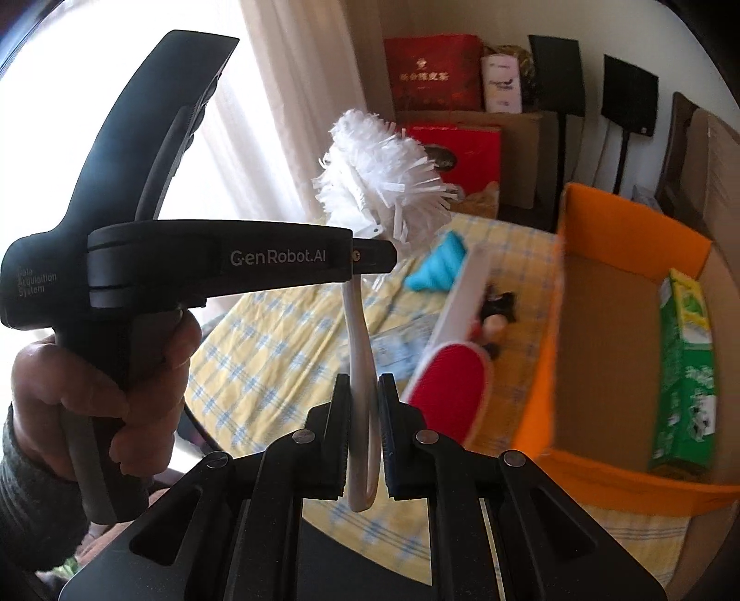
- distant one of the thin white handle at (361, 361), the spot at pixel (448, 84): The spot at pixel (448, 84)
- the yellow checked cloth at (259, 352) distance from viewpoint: 291mm
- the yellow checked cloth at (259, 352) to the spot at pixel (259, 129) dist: 347mm
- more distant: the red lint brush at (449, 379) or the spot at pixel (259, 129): The spot at pixel (259, 129)
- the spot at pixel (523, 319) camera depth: 246mm
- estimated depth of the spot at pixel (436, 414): 173mm
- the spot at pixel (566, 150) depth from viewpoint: 606mm
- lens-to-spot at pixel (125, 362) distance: 69mm
